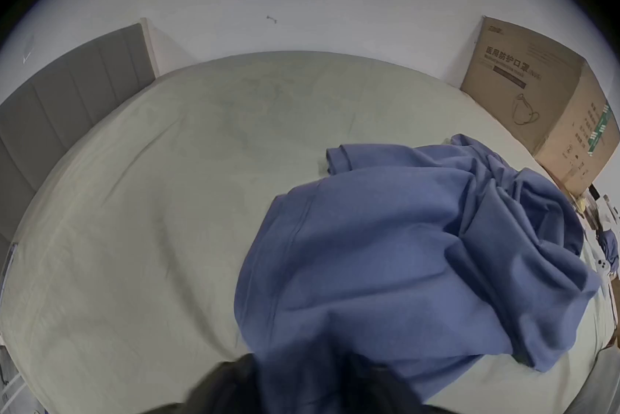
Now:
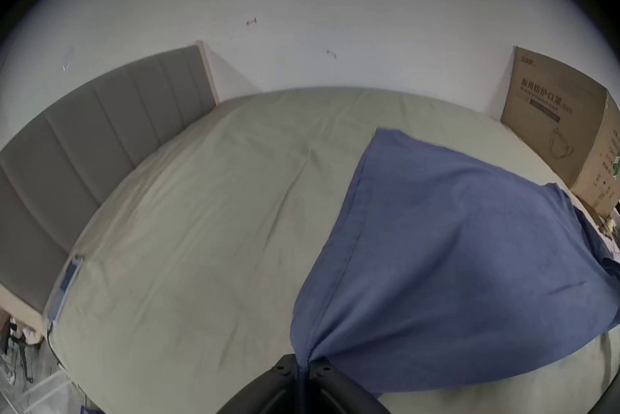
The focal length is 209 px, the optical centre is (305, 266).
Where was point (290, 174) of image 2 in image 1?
[152, 137]
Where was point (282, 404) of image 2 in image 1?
on the gripper
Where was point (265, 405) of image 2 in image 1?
on the gripper
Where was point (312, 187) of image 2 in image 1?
[161, 146]
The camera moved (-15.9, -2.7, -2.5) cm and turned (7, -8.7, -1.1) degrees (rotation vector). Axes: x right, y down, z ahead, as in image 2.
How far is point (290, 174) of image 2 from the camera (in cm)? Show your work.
In image 1: (152, 137)
Lens distortion: too large to triangulate
Depth by eye ≈ 28.8 cm
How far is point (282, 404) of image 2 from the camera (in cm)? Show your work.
In image 1: it moves with the camera, so can't triangulate
Depth by eye ≈ 7.1 cm
